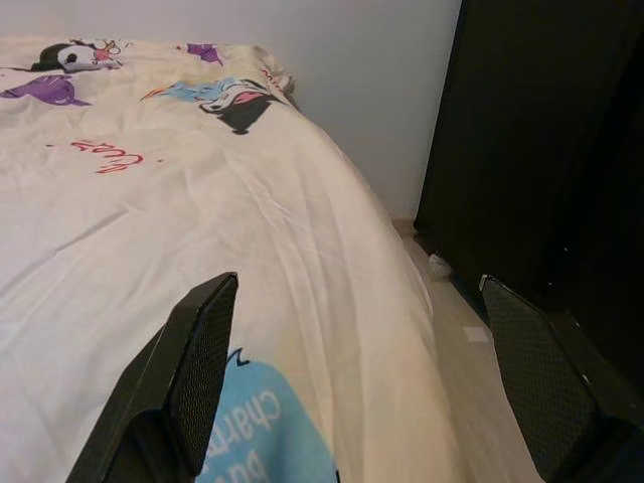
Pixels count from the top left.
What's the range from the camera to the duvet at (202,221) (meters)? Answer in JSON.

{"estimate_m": 0.264}

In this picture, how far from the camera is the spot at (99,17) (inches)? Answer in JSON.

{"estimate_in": 31.6}

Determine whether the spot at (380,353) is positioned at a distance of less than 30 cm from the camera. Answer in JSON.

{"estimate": true}

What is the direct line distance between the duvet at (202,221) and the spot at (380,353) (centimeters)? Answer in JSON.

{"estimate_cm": 13.8}

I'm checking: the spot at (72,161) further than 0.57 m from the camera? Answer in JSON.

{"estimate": false}

